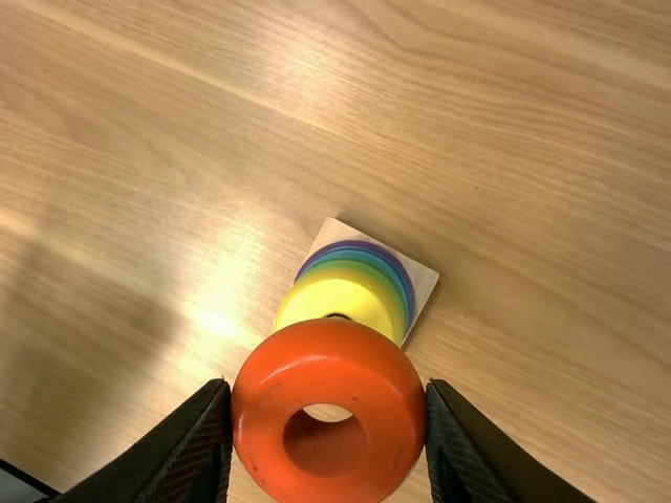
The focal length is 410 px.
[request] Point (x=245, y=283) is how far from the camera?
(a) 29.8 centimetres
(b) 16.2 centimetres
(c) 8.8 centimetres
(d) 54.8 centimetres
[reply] a
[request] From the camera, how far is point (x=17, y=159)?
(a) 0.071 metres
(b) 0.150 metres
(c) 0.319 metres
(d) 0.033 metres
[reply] c
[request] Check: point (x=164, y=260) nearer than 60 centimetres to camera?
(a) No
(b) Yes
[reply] b
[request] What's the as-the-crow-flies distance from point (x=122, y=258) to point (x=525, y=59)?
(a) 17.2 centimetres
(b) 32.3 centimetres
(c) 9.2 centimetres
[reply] b
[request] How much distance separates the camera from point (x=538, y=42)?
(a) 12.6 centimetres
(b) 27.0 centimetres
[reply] b
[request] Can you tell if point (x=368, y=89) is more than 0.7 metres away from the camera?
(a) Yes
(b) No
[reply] b
